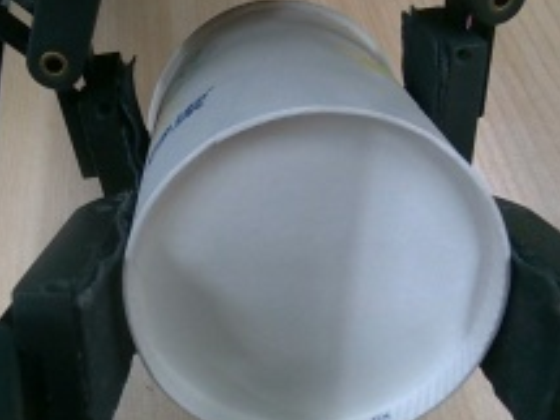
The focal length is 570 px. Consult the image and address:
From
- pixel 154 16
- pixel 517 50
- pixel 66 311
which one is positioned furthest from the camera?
pixel 154 16

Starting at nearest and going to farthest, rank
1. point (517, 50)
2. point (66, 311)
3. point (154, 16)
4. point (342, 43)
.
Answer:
point (66, 311) < point (342, 43) < point (517, 50) < point (154, 16)

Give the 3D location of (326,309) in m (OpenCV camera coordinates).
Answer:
(0.006, 0.013, 0.075)

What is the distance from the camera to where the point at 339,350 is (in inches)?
3.03

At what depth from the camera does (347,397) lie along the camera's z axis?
0.080 m

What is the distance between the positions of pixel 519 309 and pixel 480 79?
0.052m

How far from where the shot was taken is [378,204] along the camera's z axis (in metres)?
0.070

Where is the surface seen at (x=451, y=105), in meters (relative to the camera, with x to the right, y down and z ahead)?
(0.034, -0.021, 0.114)

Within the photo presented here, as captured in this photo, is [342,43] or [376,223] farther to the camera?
[342,43]

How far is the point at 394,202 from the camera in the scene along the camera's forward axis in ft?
0.231

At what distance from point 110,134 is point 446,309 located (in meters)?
0.070

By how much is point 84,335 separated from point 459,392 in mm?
126

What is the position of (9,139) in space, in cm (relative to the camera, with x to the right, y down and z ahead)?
(-11.3, -2.9, 23.0)

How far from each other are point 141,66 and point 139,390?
0.439 ft

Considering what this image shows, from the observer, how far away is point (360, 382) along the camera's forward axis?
7.9cm

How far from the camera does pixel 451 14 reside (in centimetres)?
11.3

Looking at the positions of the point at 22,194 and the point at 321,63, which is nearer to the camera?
the point at 321,63

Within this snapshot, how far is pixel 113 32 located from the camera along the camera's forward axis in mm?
250

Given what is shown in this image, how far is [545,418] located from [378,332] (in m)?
0.023

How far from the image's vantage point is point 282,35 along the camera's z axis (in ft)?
0.304

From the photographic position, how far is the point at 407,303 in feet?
0.248

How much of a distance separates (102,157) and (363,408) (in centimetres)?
6.8

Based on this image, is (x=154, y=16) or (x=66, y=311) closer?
(x=66, y=311)
